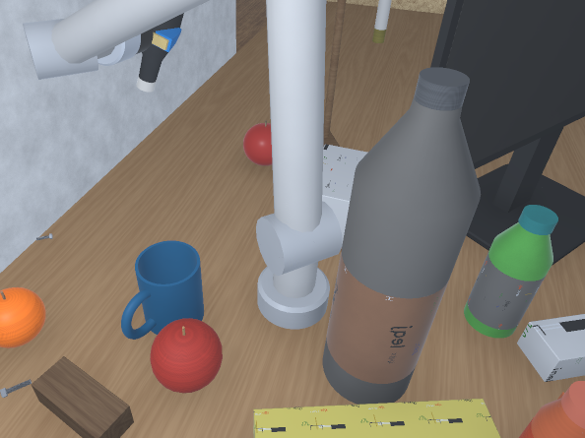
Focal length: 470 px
**Question:** What distance is the monitor seen at (546, 47) from the camera at (centimetres)? Roughly is fine. Digits only.
**Answer:** 47

**Question:** Compare the depth of the block seen at (84, 405) and the battery seen at (381, 20); which is closer to the camera?
**Answer:** block

**Question:** From this vantage point, how far off is the point at (325, 255) (centimetres)? Roughly is fine. Digits only.
**Answer:** 48

**Question:** What's the camera depth reading for the point at (304, 243) (centimetres)? Roughly is fine. Digits only.
**Answer:** 46

**Question:** Need depth of the point at (77, 407) from the camera. In centimetres, please. Roughly is fine. Digits only.
**Answer:** 40

**Question:** Taking the point at (347, 424) as the closer one, how much farther is the point at (322, 263) (centimetres)? Roughly is fine. Digits only.
**Answer:** 20

**Question:** Depth of the point at (269, 240) from the viewer (centimetres)? Roughly is fine. Digits only.
**Answer:** 47

